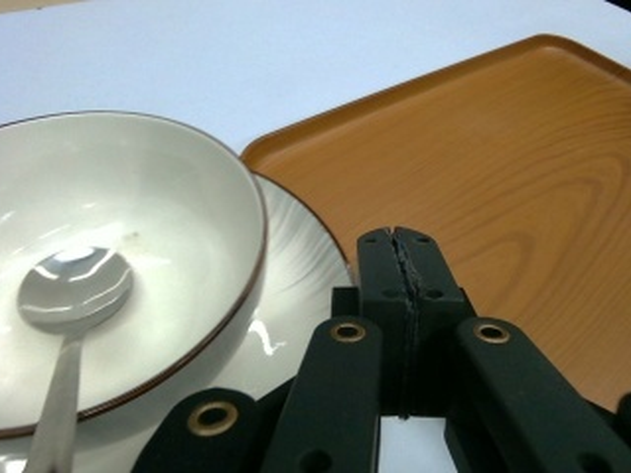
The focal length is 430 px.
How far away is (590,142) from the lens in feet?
0.99

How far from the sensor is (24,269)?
167mm

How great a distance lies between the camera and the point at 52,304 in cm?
16.6

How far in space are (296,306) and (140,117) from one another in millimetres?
94

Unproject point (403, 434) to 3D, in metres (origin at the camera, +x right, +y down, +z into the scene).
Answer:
(0.034, 0.077, 0.162)

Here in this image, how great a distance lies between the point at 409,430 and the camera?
6.41 inches

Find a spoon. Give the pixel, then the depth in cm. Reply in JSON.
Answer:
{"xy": [71, 302], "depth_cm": 16.7}

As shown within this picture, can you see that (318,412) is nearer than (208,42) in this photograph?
Yes

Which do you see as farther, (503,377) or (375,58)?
(375,58)

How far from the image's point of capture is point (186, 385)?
0.11 m

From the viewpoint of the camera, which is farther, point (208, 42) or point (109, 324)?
point (208, 42)

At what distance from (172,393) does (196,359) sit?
0.01 meters

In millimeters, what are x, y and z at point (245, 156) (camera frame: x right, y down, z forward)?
(-39, -45, 244)

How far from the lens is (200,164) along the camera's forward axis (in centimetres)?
16.1

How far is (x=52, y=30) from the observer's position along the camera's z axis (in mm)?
338

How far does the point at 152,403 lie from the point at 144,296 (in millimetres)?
77

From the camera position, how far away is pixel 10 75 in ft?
0.97

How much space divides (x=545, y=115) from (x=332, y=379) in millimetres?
337
